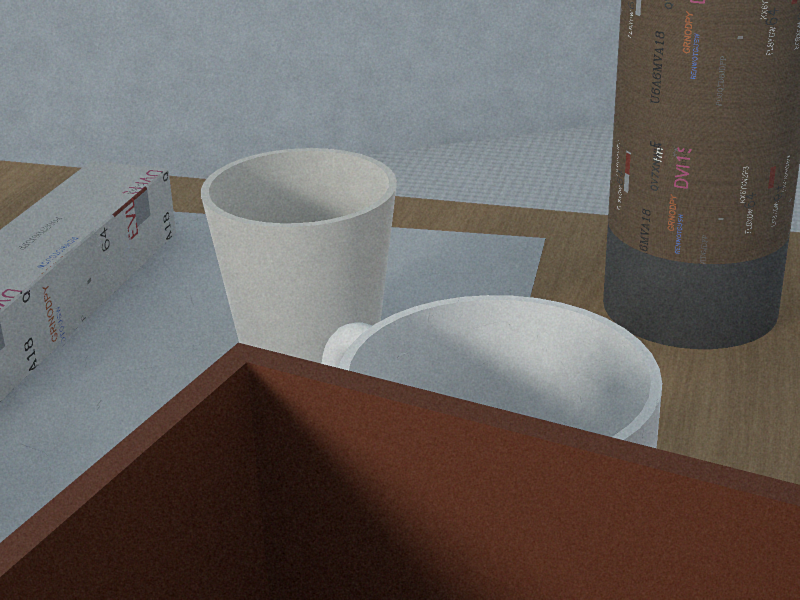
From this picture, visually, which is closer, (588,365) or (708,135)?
(588,365)

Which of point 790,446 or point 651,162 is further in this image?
point 651,162

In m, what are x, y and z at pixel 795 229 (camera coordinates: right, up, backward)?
(0.831, 0.148, -2.652)

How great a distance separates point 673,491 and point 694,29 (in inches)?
10.10

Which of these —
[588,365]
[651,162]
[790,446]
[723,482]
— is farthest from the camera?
[651,162]

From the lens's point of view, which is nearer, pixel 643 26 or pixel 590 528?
pixel 590 528

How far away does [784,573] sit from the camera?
252 millimetres

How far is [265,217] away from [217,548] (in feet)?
0.760

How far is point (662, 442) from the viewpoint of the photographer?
1.540 feet

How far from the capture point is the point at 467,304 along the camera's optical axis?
38.8 cm

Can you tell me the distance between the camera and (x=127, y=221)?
0.585 meters

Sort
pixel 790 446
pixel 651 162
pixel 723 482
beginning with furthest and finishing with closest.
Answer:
pixel 651 162 → pixel 790 446 → pixel 723 482

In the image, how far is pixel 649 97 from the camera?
488mm

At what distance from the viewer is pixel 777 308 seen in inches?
21.23

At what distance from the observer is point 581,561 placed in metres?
0.275

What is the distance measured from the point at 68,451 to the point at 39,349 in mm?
69

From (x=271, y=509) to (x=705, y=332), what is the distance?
265mm

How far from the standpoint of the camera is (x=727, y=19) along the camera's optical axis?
1.508 feet

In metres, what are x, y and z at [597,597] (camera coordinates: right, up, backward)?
(0.043, -0.065, -0.278)

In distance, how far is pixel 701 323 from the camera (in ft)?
1.709

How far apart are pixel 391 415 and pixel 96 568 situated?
7.1 cm

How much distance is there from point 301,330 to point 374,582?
0.580 feet

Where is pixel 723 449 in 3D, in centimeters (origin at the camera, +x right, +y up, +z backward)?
(11.9, -5.5, -46.5)
